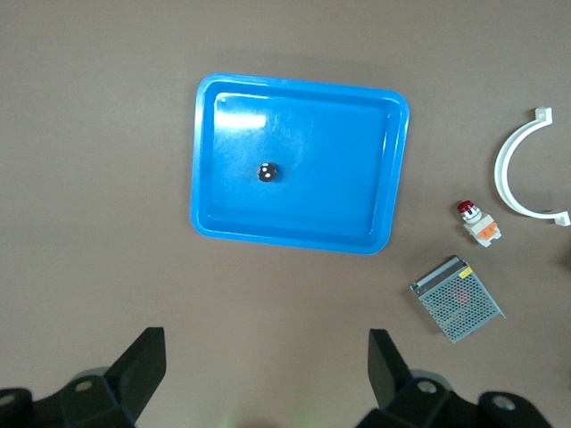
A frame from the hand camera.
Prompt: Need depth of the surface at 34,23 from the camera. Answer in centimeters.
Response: 55.1

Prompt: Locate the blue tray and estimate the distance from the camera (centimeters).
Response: 293,241, 58.0 centimetres

